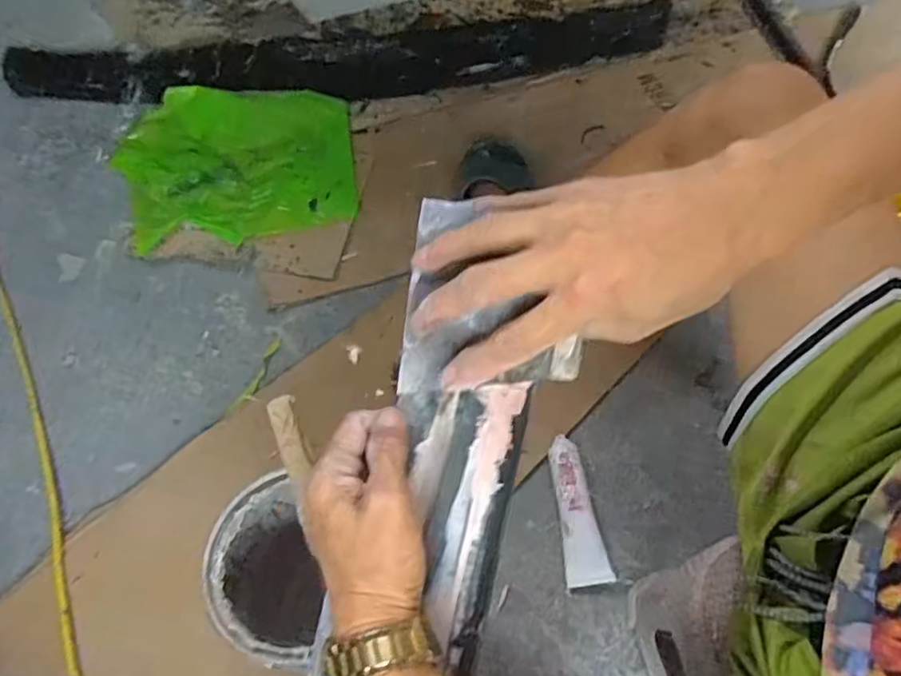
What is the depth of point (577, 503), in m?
0.723
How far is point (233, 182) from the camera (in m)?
0.992
